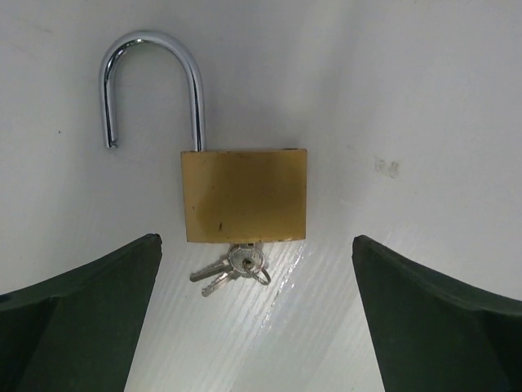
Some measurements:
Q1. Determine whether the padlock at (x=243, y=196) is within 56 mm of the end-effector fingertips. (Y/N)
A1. Y

